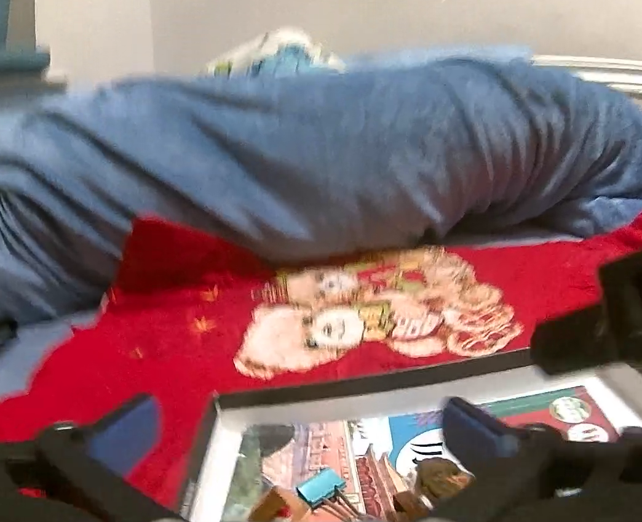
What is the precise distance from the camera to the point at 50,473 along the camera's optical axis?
7.4 cm

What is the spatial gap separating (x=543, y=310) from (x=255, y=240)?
37.5 cm

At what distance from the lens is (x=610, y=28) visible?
0.893 meters

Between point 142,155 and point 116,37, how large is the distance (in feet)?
2.825

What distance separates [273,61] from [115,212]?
52.2 centimetres

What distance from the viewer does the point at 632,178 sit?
66.4cm

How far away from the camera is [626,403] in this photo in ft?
0.908

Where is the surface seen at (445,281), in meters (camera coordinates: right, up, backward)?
(0.157, -0.025, -0.563)

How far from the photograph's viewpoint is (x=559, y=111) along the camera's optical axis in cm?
60.7

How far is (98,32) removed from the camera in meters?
1.065

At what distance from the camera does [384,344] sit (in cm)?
42.7

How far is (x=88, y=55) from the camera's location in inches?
40.98

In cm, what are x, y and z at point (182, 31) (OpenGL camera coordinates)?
(-42.4, 72.8, -126.5)

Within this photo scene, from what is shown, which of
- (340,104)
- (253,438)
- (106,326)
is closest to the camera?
(253,438)

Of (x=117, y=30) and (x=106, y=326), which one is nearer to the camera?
(x=106, y=326)

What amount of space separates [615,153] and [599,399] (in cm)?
55.3

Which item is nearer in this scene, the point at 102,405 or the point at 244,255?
the point at 102,405

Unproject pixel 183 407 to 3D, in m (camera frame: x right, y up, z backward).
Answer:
(-0.113, -0.120, -0.352)

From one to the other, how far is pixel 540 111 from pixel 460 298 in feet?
1.088

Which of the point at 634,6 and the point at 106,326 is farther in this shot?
the point at 634,6

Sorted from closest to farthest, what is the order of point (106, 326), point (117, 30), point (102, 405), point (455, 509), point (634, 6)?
1. point (455, 509)
2. point (102, 405)
3. point (106, 326)
4. point (634, 6)
5. point (117, 30)

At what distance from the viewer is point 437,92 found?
0.590 metres

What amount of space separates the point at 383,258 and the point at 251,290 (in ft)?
0.632
